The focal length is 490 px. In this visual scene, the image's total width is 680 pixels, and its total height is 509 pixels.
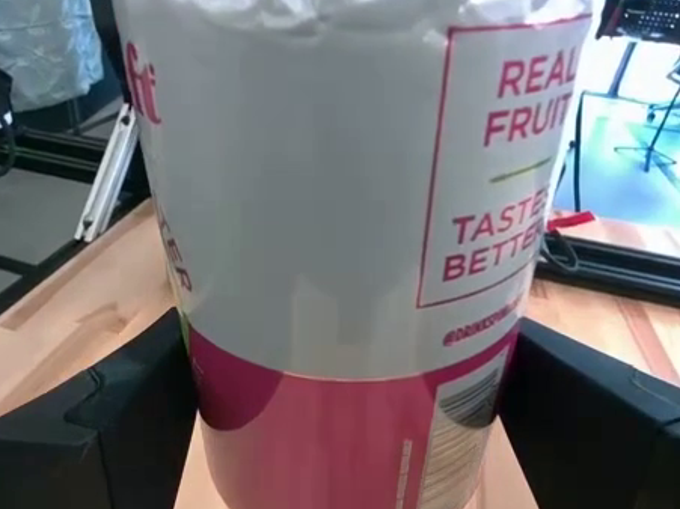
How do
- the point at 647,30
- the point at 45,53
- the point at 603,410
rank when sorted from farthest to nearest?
1. the point at 647,30
2. the point at 45,53
3. the point at 603,410

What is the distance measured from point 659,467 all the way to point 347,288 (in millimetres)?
45

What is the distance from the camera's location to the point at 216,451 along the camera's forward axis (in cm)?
9.0

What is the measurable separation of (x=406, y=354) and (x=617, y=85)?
15.834 ft

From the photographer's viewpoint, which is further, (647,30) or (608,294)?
(647,30)

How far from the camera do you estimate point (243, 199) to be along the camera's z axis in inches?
2.34

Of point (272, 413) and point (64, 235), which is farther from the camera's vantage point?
point (64, 235)

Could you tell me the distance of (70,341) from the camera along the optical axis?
1.178 feet

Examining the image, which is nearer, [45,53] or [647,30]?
[45,53]

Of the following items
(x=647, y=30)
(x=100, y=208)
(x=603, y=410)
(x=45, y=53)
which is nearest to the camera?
(x=603, y=410)

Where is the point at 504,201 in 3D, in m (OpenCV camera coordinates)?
(0.021, -0.007, 0.063)

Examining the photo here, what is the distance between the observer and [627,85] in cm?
413.7

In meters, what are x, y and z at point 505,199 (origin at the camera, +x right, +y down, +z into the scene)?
(0.021, -0.007, 0.063)

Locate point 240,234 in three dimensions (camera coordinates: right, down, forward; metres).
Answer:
(-0.013, -0.003, 0.062)

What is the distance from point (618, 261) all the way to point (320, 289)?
0.566 metres

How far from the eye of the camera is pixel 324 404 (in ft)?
0.237

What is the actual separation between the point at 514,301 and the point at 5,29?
269.9 cm

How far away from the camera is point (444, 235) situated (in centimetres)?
6.2

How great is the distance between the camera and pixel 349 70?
0.164ft

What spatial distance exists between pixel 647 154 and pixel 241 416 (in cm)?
419.7

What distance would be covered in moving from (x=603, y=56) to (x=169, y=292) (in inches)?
182.91

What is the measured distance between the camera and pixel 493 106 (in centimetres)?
5.5

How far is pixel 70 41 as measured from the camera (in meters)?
2.419
